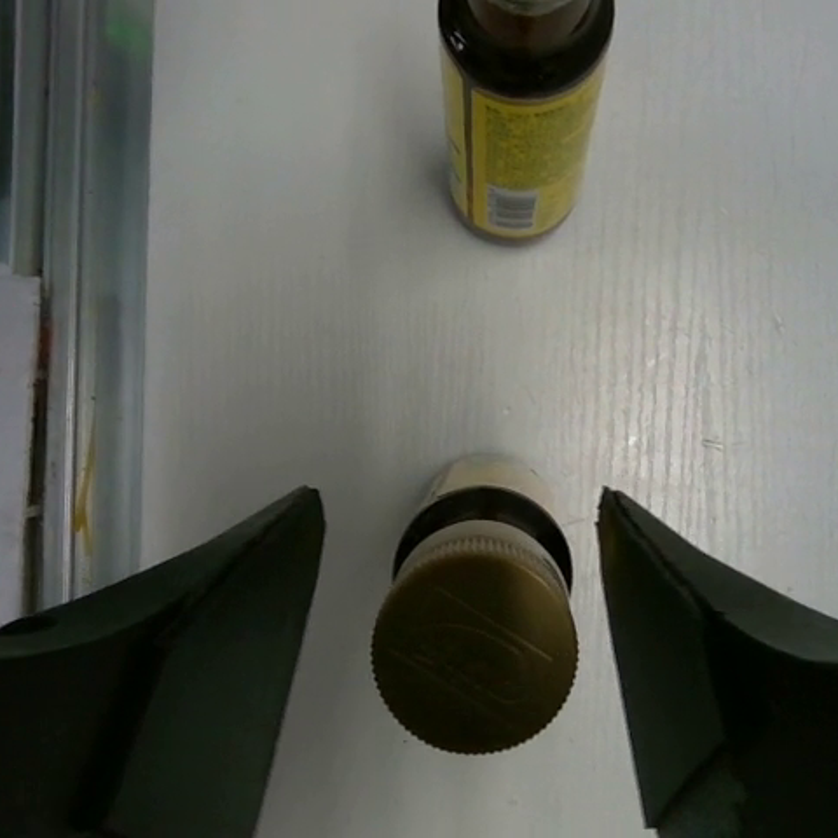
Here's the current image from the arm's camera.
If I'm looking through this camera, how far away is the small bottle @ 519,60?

around 5.2 inches

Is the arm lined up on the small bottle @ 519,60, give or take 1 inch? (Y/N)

N

